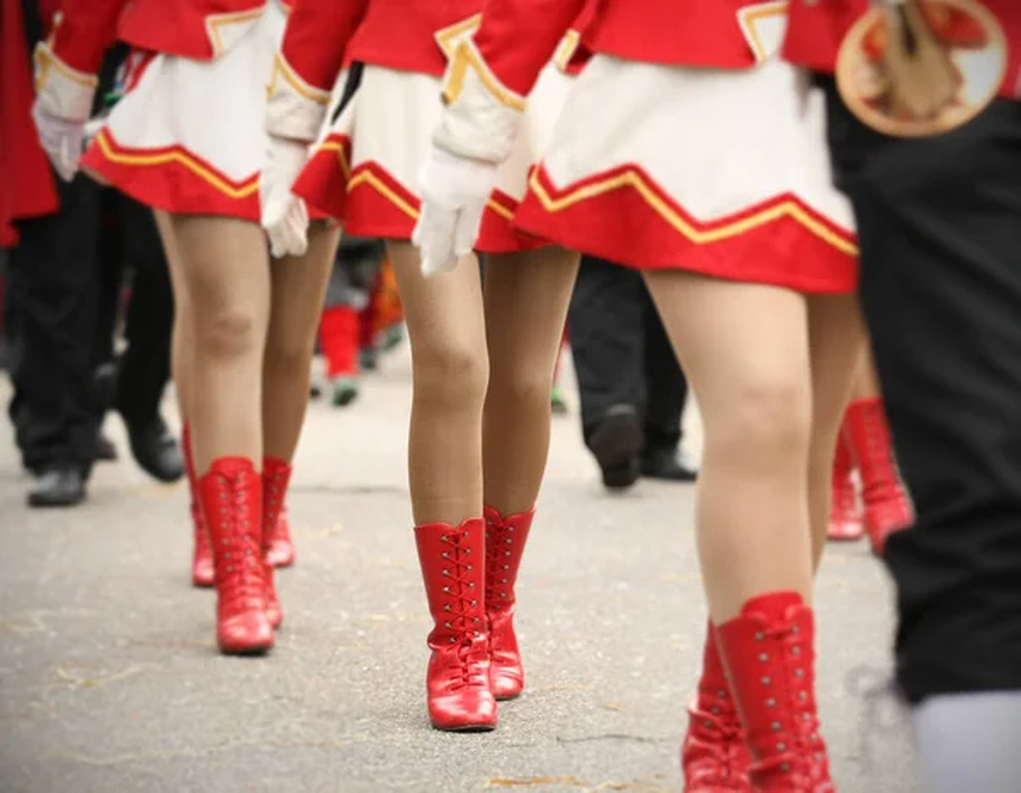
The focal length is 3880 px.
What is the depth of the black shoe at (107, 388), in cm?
1157.0
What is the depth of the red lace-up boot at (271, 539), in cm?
779.1
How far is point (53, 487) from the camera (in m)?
10.711
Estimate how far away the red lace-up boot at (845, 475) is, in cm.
939.8
